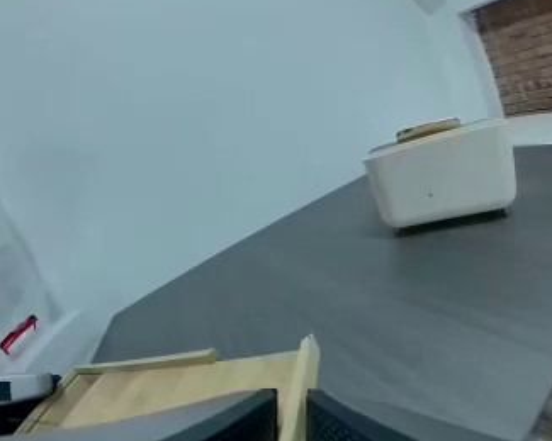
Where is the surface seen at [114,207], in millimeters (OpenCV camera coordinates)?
(-458, -51, 683)

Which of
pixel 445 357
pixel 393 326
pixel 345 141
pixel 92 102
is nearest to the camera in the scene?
pixel 445 357

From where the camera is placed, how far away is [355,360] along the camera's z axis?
0.629ft

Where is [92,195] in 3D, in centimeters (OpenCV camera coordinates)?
(-51.5, -8.8, 66.0)

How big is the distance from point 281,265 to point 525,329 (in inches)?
15.37

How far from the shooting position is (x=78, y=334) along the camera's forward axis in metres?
0.47

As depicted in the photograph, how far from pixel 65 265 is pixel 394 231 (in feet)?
2.74

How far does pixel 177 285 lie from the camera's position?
663 mm

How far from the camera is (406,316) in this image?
0.702 feet

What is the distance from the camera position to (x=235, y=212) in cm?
81.9

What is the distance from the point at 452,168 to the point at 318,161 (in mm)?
650

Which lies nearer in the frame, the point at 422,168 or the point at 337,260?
the point at 422,168

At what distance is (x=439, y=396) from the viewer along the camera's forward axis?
0.13 meters

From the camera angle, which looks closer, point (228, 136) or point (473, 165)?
point (473, 165)

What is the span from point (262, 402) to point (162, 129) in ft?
2.65

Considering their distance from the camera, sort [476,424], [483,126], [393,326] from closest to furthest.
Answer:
[476,424] < [393,326] < [483,126]

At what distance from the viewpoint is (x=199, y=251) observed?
0.78 meters

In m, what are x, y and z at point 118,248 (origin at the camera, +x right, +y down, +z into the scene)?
(-0.457, 0.065, 0.684)

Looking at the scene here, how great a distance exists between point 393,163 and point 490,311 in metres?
0.23

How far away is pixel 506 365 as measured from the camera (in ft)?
0.39

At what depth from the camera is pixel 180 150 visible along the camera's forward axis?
75.6 cm

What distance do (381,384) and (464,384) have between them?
6.2 cm

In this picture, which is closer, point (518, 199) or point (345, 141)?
point (518, 199)
